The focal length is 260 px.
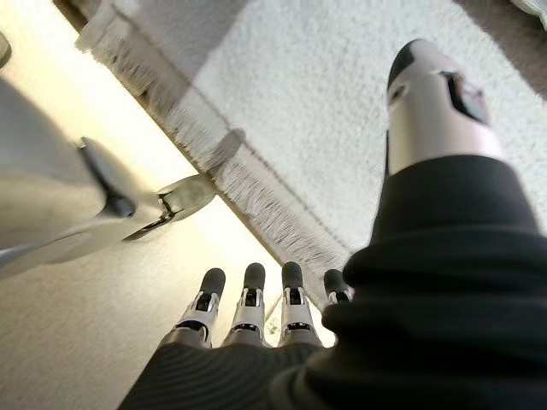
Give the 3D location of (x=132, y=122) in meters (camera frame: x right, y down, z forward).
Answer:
(-0.233, -0.148, 0.459)

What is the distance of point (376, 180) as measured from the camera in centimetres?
27.1

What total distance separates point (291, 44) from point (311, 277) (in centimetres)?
27.2

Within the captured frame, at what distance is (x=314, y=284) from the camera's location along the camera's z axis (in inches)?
14.16

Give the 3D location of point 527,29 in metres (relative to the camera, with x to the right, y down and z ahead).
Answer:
(0.206, -0.139, 0.201)

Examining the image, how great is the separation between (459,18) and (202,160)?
10.65 inches

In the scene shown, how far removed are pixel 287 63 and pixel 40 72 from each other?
420 mm

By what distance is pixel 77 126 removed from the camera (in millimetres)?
432

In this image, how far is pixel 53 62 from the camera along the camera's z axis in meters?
0.420

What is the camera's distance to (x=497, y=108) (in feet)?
0.731

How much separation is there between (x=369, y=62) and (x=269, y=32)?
93mm

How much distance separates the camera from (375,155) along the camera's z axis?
0.848 feet

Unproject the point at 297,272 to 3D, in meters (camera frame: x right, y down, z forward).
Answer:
(0.017, 0.034, 0.138)

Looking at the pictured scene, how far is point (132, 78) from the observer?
292 mm

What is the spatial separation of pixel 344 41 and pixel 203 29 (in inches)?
5.10

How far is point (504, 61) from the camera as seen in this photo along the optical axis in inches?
8.33

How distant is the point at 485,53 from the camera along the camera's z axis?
212 mm
